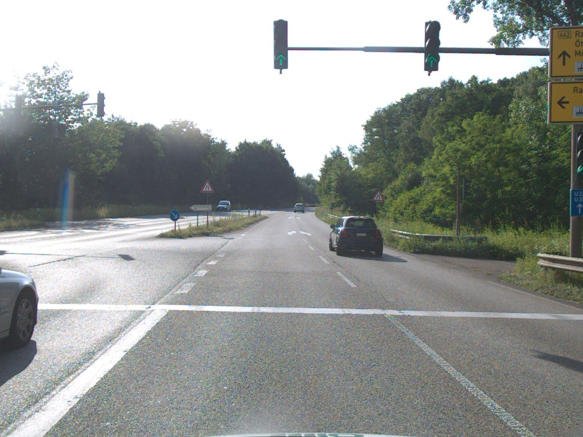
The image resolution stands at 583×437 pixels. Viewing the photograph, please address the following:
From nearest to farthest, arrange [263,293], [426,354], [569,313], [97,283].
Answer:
[426,354] → [569,313] → [263,293] → [97,283]

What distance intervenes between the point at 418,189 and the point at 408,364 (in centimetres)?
5395

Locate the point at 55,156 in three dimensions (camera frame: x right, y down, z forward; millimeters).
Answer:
(-21390, -5388, 53032)

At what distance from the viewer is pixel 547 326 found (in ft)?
27.8

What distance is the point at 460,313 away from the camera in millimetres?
9493

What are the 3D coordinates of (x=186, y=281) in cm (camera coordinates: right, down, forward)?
(-227, 130, 1273)

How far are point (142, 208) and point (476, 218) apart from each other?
42496 mm

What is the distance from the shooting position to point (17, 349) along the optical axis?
6399 mm

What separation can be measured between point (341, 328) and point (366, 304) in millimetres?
2116

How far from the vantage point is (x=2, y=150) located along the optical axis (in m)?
48.4

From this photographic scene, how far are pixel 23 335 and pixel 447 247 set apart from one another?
65.2 ft

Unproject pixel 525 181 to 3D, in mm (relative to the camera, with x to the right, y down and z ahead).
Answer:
(16613, -2525, 41971)

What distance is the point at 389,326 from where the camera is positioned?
818cm

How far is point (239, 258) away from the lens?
62.7 ft

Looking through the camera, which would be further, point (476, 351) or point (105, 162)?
point (105, 162)

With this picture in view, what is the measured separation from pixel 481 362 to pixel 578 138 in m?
32.7

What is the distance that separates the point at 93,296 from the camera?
10.4 m

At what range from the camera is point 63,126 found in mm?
54088

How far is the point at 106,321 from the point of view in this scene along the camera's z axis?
8.11 metres

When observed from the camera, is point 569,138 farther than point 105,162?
No

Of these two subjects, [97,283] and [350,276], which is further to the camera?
[350,276]

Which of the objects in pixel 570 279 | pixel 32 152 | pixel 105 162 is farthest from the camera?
pixel 105 162

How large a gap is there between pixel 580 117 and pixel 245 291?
30.3 feet
